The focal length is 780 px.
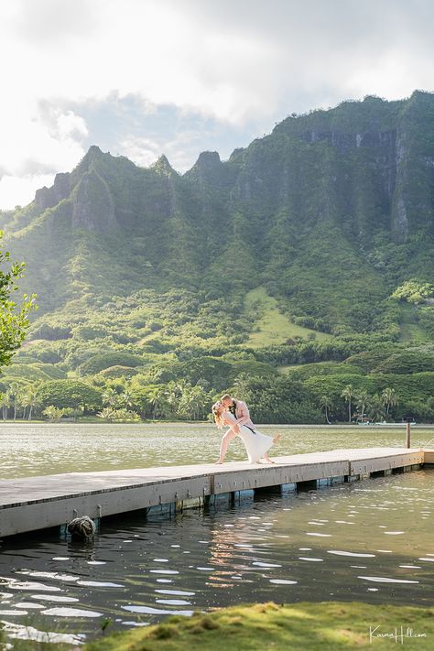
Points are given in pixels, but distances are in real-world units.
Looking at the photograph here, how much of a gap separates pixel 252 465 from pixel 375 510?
14.5 ft

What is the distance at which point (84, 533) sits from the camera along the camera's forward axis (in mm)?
13461

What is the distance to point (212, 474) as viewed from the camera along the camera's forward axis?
1927 centimetres

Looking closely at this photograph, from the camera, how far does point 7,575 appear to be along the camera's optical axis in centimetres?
1035

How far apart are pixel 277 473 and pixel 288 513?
12.7 ft

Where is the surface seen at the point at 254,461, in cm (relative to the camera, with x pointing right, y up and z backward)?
(109, -388, -2236)

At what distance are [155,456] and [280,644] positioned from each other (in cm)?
3769

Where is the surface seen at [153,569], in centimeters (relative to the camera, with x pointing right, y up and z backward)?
(-89, -341, -1093)

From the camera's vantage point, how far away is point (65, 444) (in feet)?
205

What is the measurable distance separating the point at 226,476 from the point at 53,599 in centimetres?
1095

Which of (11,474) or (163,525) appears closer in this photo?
(163,525)

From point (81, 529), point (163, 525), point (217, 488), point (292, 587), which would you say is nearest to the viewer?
point (292, 587)

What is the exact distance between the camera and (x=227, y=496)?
1988 cm

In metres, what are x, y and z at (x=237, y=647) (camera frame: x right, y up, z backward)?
(0.16, -2.50, -6.06)

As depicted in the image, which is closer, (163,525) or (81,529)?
(81,529)

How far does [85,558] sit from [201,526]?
4.49 metres

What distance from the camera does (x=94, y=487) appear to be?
626 inches

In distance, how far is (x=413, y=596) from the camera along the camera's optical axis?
30.0 feet

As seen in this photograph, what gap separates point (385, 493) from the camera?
880 inches

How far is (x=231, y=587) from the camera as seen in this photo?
31.6 ft

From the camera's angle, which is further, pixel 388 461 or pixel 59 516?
pixel 388 461

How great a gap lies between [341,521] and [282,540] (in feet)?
9.82

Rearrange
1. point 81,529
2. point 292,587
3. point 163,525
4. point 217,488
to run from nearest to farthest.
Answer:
1. point 292,587
2. point 81,529
3. point 163,525
4. point 217,488
